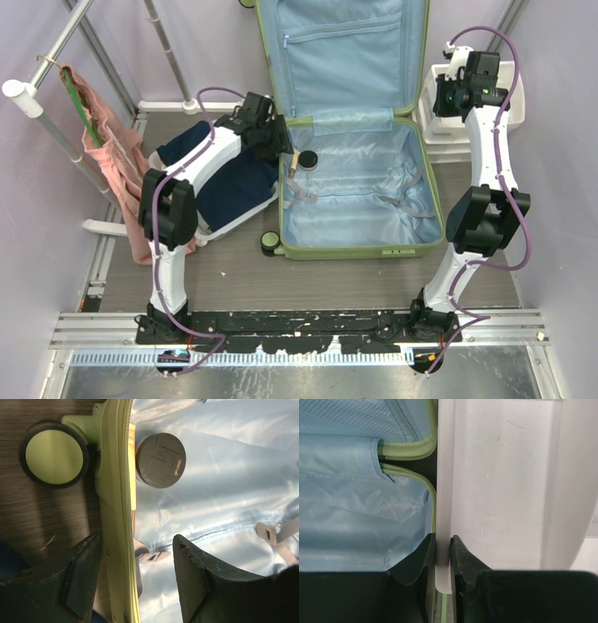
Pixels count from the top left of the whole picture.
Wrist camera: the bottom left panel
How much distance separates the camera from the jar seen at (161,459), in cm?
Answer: About 23.0 cm from the camera.
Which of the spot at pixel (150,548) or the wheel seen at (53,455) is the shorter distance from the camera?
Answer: It looks like the wheel seen at (53,455) is nearer.
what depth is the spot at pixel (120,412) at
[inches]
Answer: I'd say 4.7 in.
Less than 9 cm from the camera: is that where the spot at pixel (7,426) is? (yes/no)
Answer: No
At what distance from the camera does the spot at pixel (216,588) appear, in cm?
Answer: It's about 6.2 cm away.
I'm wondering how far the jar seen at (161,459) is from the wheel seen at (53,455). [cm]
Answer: Just about 11.5 cm.
